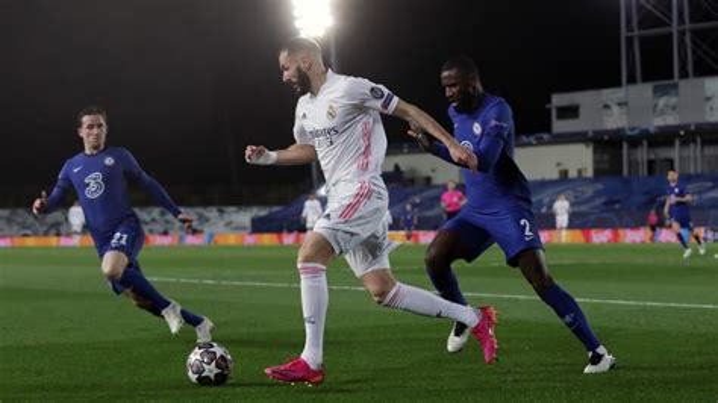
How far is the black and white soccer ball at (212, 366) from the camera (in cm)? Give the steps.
Endpoints: (186, 364), (233, 364)
True span ~ 31.1 cm
Apparent span = 233 - 186 = 47 px
Focal length ~ 1080 px
Distance = focal length * true span / apparent span = 1080 * 31.1 / 47 = 714.6 cm
